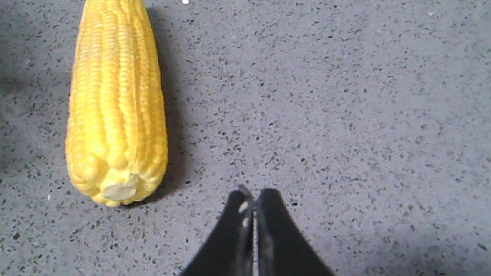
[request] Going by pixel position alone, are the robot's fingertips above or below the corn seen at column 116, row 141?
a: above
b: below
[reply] b: below
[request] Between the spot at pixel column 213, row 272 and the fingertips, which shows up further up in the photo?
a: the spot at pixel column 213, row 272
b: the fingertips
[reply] b: the fingertips
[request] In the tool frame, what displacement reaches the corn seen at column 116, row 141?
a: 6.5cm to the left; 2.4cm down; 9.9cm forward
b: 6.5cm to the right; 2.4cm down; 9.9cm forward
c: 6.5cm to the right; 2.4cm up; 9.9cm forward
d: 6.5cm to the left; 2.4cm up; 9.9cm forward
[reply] a: 6.5cm to the left; 2.4cm down; 9.9cm forward
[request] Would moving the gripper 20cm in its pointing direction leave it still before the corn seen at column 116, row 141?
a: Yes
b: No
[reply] b: No
